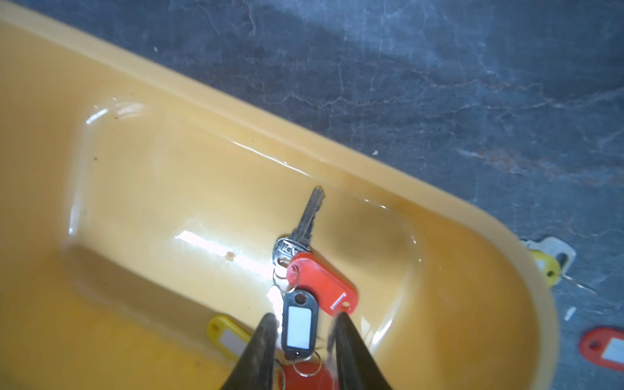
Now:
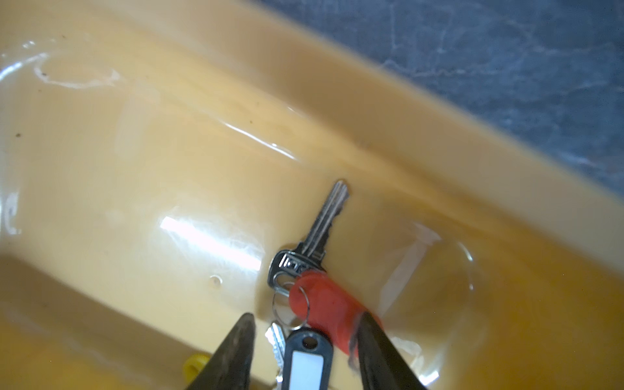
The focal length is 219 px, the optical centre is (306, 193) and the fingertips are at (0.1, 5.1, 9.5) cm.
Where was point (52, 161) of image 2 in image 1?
[118, 175]
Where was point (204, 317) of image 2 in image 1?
[223, 285]
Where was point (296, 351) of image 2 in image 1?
[290, 306]
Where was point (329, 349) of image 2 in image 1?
[315, 303]
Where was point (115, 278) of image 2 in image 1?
[158, 259]
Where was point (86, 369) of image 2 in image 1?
[137, 328]
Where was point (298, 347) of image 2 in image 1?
[292, 303]
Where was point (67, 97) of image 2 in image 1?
[130, 131]
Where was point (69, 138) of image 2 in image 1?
[130, 158]
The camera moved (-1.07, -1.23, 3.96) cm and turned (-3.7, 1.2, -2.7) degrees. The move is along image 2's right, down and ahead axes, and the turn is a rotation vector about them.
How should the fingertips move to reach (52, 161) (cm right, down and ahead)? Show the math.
Same point in image 1: (118, 175)
Lens distortion: small
Corrected for the turn = (118, 175) rotated by (3.7, -1.2, 2.7) degrees = (110, 151)
Disparity in x = 110 - 52 = 58 px
Pixels from centre = 110 - 306 = -196 px
Depth = (focal length · move right - pixels from centre · move ahead) / disparity = (219 · (-1.07) - (-196) · 3.96) / 58 = (-234.33 - (-776.16)) / 58 = 541.83 / 58 = 9.3 cm
Right of the camera = (x - centre x) · depth / focal length = (52 - 306) · 9.3 / 219 = -10.8 cm
Down from the camera = (y - centre y) · depth / focal length = (161 - 193) · 9.3 / 219 = -1.4 cm
Offset = (right, down, depth) - fingertips = (-10.8, -1.4, 9.3) - (0.1, 5.1, 9.5) = (-10.9, -6.5, -0.2) cm
Between the fingers? no
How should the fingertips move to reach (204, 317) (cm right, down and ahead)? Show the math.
Same point in image 1: (223, 285)
Lens distortion: small
Corrected for the turn = (223, 285) rotated by (3.7, -1.2, 2.7) degrees = (216, 265)
Disparity in y = 265 - 317 = -52 px
Pixels from centre = 265 - 193 = 72 px
Depth = (focal length · move down - pixels from centre · move ahead) / disparity = (219 · (-1.23) - 72 · 3.96) / (-52) = (-269.37 - 285.12) / (-52) = -554.49 / (-52) = 10.7 cm
Right of the camera ≈ -5.0 cm
Down from the camera ≈ 5.6 cm
Offset = (right, down, depth) - fingertips = (-5.0, 5.6, 10.7) - (0.1, 5.1, 9.5) = (-5.1, 0.5, 1.2) cm
Between the fingers? no
